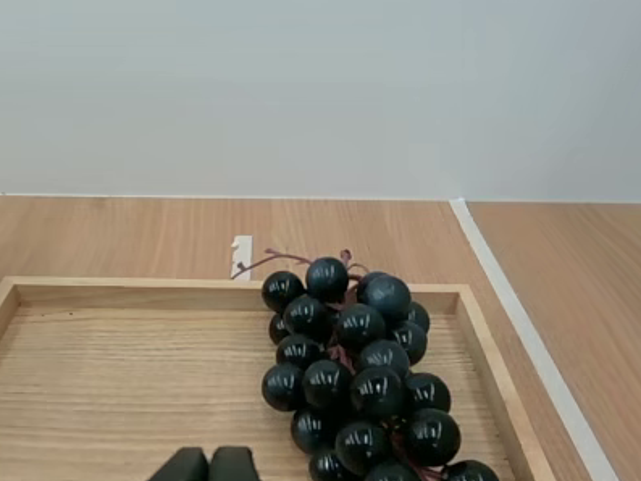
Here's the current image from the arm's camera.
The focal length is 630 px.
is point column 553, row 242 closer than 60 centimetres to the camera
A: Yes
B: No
A
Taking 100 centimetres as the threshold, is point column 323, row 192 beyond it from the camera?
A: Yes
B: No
B
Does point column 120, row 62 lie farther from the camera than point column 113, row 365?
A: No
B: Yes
B
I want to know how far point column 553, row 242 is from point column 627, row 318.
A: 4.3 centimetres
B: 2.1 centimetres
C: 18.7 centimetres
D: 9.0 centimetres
D
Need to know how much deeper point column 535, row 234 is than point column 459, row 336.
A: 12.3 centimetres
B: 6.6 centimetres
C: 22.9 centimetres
A
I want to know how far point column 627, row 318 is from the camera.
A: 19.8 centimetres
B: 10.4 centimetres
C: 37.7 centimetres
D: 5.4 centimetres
C
